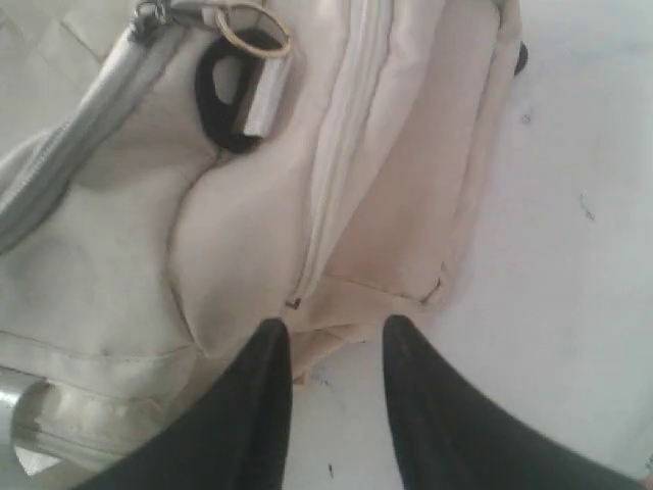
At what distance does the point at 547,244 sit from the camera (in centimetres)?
27.9

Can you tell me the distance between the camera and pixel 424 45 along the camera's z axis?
0.20 metres

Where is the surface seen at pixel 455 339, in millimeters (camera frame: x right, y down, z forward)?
(70, 63, 273)

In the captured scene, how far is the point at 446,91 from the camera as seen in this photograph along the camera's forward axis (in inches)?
11.70

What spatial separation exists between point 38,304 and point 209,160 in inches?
3.20

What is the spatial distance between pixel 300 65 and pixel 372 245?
112mm

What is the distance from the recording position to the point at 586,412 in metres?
0.24

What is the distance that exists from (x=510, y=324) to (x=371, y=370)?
0.08 meters

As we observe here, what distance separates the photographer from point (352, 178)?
18.5 centimetres

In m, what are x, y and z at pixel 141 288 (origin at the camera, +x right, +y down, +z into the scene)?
(-0.061, 0.022, 0.167)

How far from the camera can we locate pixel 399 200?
11.06 inches

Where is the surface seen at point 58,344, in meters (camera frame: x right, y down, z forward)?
(-0.098, 0.045, 0.186)

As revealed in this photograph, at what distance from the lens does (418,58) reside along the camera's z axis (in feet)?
0.64

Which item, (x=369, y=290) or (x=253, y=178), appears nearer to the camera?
(x=253, y=178)

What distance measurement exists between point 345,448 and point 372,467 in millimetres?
17

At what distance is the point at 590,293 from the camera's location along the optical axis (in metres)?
0.26

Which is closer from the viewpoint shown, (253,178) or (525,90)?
(253,178)

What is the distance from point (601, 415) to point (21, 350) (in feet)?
0.83

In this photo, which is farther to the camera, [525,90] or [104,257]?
[525,90]

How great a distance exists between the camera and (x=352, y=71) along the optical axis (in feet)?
0.63

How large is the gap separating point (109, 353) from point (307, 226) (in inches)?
3.23
